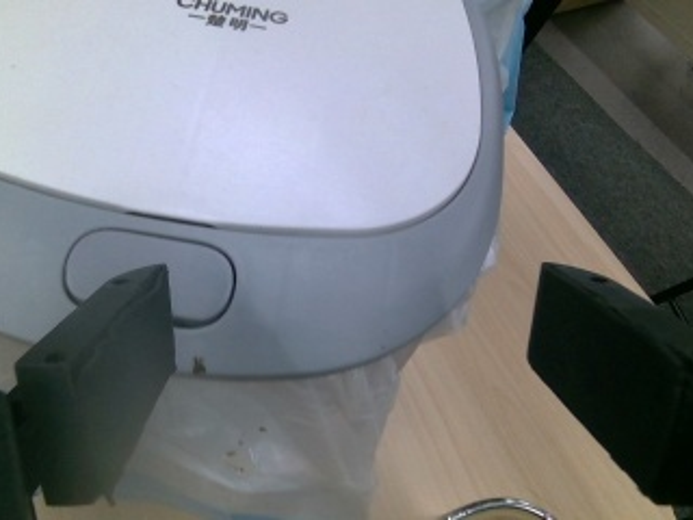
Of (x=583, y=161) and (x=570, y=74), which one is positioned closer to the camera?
(x=583, y=161)

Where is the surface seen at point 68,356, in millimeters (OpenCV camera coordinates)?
(-38, 13, 61)

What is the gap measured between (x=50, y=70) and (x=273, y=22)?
71mm

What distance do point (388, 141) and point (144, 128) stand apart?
2.77 inches

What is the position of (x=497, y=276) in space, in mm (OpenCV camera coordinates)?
(132, 14, 427)

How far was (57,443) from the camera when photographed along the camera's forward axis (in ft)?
0.203

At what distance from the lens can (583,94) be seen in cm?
158.3

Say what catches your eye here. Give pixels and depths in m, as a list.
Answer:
- oval push button (198, 278): 0.114 m

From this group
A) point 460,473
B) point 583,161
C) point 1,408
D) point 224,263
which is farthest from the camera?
point 583,161

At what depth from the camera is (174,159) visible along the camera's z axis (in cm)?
12.5

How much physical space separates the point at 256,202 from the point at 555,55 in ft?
6.013

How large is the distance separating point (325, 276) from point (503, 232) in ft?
1.197

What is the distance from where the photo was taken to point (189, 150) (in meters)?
0.127

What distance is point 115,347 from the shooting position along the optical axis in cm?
6.9

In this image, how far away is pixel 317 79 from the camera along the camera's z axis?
14.5 centimetres

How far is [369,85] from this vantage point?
14.8 cm

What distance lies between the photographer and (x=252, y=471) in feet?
0.450

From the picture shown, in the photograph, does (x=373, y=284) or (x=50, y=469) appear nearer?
(x=50, y=469)
